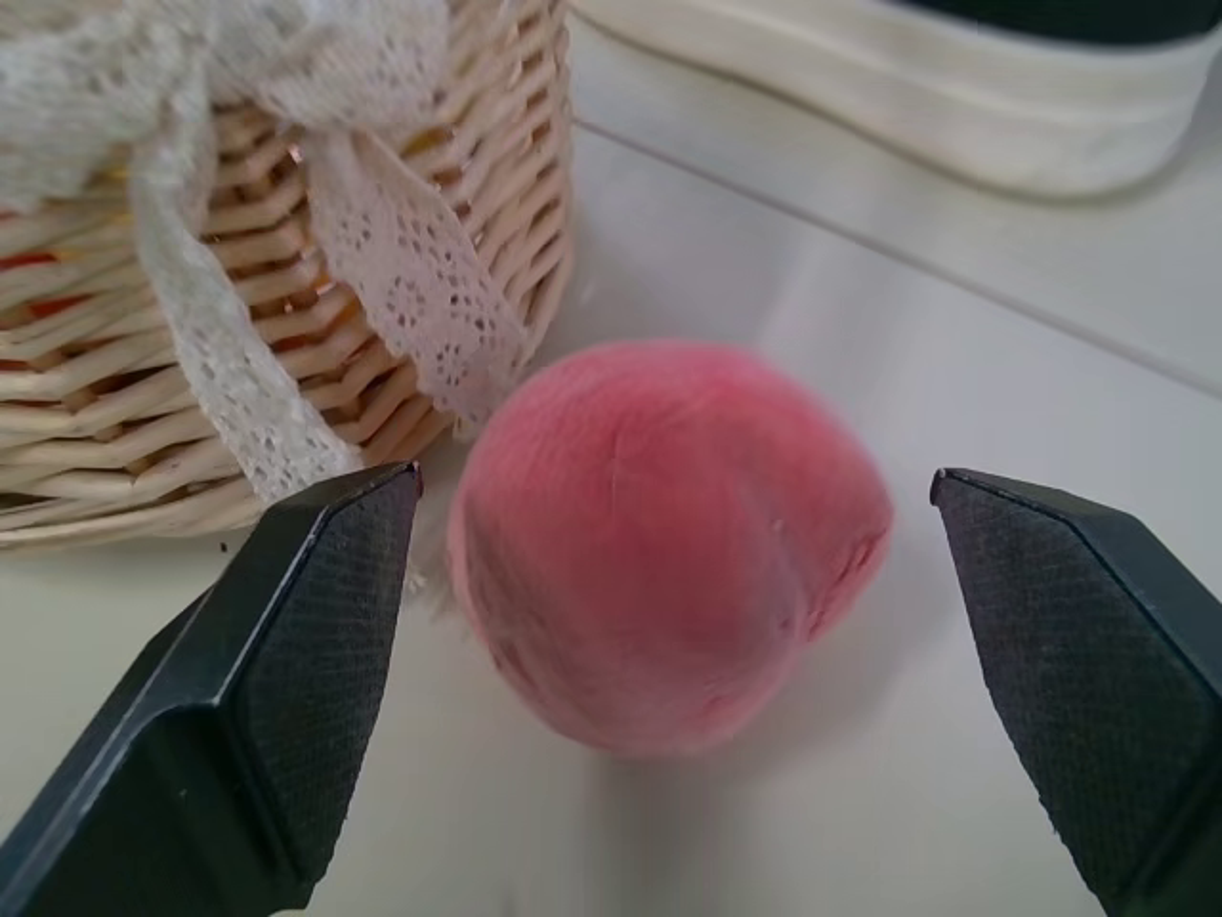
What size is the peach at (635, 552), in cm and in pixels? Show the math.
Physical size ≈ 6.6 cm
Endpoints: (514, 690), (788, 379)
Size in the image = √((788 - 514)² + (690 - 379)²) = 414 px
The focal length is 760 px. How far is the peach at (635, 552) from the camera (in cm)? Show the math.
Distance = focal length × physical size / size in the image = 760 × 6.6 / 414 = 12.1 cm
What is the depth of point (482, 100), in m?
0.137
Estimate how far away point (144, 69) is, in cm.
8.1
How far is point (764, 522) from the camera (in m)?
0.116
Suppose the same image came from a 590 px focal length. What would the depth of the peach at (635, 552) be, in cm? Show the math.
Distance = focal length × physical size / size in the image = 590 × 6.6 / 414 = 9.4 cm
